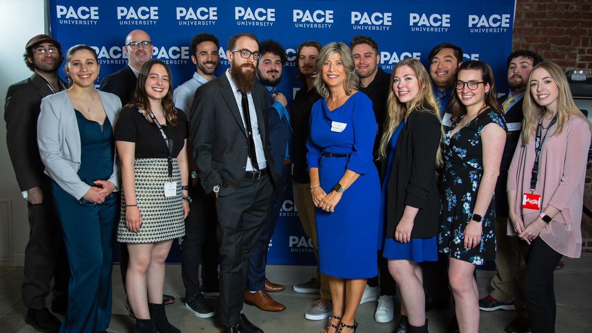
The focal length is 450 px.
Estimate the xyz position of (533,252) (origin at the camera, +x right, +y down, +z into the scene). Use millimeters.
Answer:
(1354, 489, 2553)

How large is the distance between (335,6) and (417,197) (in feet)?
8.24

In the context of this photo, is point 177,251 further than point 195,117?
Yes

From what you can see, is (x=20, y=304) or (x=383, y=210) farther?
(x=20, y=304)

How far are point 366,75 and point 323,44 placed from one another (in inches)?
42.9

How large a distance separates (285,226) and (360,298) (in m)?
1.82

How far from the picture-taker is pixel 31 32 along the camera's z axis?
13.7ft

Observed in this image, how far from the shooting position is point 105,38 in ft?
14.0

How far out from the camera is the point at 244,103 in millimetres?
2758

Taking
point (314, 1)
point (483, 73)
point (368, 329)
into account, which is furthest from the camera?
point (314, 1)

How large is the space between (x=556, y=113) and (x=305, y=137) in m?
1.72

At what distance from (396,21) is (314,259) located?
2485 mm

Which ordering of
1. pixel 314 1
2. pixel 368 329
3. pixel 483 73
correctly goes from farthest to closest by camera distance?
pixel 314 1
pixel 368 329
pixel 483 73

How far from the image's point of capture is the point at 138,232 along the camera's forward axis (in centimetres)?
258

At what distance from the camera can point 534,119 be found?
2650 millimetres

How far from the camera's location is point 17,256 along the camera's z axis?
4.30 meters

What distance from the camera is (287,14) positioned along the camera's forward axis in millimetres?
4309

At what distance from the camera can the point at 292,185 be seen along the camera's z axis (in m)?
4.11

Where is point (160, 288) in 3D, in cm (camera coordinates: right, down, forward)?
(-86, 77, 283)

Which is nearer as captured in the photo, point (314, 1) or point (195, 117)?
point (195, 117)

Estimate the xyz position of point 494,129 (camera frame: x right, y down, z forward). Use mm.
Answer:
(1054, -199, 2383)

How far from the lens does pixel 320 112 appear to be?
9.29 feet

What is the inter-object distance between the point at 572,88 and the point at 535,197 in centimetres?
226
